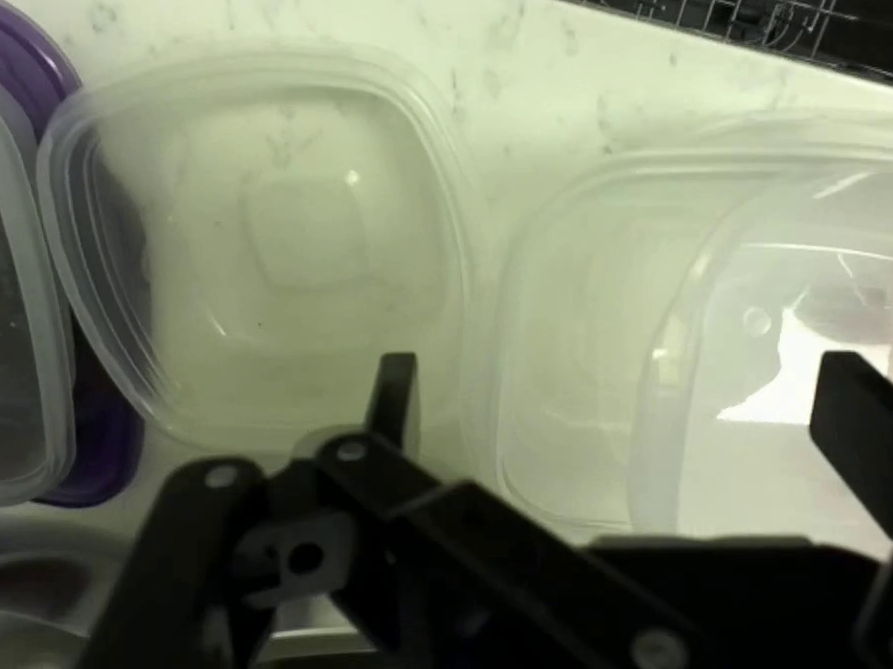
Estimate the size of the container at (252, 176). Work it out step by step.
Real size ≈ 16.5 cm
Edges: (64, 285), (461, 210)
Apparent size = sqrt((461 - 64)^2 + (285 - 210)^2) = 404 px
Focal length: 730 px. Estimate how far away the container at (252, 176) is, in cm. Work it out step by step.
Depth = focal length * real size / apparent size = 730 * 16.5 / 404 = 29.8 cm
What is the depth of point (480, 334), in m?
0.354
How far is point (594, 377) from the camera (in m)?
0.356
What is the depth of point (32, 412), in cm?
34.6
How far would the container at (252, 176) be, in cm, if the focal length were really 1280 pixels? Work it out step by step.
Depth = focal length * real size / apparent size = 1280 * 16.5 / 404 = 52.3 cm
